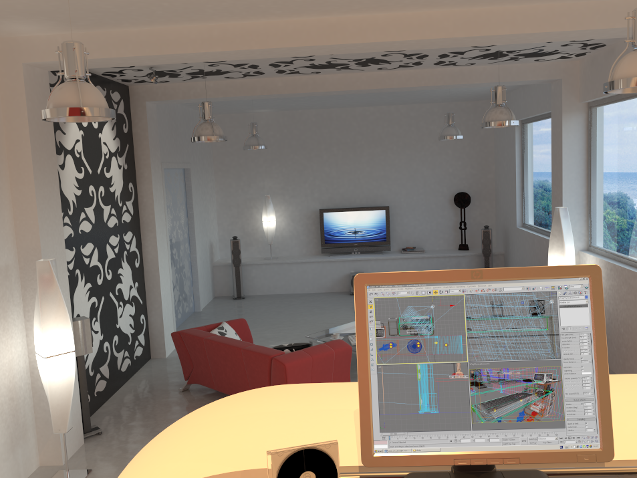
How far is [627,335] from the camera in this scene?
20.0ft

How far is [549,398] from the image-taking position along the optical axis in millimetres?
1086

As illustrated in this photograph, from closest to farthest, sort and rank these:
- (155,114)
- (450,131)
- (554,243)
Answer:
1. (554,243)
2. (155,114)
3. (450,131)

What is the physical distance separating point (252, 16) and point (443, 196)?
25.9 ft

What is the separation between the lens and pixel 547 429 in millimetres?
1083

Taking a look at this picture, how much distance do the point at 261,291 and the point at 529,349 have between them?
10456mm

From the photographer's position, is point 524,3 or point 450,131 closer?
point 524,3

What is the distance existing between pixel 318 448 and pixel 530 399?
40cm

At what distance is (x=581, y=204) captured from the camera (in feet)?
23.8

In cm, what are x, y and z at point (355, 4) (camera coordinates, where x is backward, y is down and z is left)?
(-412, -164, -26)

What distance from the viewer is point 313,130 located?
38.0ft

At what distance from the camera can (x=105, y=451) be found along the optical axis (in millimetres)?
5228

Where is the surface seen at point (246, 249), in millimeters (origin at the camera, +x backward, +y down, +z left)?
(-11935, 201, 1438)

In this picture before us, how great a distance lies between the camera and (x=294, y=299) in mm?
10840

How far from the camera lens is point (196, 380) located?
6318 millimetres

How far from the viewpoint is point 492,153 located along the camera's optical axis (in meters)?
11.4

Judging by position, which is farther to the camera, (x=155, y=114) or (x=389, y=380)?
(x=155, y=114)

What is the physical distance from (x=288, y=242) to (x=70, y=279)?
253 inches

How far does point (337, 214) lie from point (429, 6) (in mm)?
7358

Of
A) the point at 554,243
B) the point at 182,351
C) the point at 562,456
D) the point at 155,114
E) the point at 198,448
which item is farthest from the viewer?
the point at 155,114

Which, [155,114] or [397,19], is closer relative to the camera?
[397,19]

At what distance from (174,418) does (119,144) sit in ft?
10.7

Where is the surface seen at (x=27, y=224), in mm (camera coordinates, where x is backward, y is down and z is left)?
(-4779, -113, 2335)
